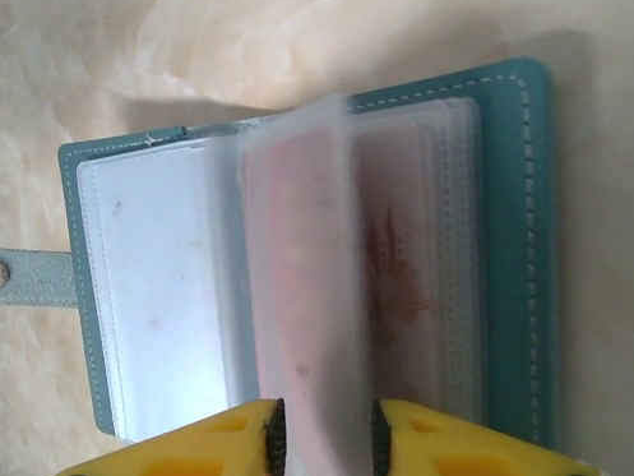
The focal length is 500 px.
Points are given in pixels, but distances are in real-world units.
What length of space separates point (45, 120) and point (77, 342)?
0.11m

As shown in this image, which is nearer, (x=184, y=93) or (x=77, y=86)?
(x=184, y=93)

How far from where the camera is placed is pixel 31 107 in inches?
9.75

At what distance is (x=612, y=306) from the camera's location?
0.279 feet

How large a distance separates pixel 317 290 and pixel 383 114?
0.117 feet

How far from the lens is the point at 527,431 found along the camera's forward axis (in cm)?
9.1

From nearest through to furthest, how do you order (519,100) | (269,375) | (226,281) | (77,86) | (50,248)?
(519,100), (269,375), (226,281), (77,86), (50,248)

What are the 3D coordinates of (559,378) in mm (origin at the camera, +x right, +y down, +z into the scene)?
(44, 26, 90)

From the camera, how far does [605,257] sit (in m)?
0.09

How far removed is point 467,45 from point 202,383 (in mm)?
112

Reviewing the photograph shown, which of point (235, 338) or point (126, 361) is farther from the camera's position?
point (126, 361)

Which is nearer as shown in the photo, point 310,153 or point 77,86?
point 310,153

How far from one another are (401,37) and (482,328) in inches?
2.47

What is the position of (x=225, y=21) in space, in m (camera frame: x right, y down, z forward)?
(-0.027, -0.063, 0.144)

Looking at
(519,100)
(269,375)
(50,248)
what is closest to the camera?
(519,100)

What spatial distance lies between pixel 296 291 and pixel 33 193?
0.699ft

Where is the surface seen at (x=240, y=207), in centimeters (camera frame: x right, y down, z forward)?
(-2.0, -0.8, 13.2)

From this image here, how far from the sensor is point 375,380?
0.323 ft

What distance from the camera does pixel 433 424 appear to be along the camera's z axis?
7.8 cm

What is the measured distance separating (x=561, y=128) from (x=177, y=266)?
0.349 ft

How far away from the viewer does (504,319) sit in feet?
0.30

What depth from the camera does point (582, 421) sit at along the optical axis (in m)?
0.09

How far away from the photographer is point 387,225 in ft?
0.30
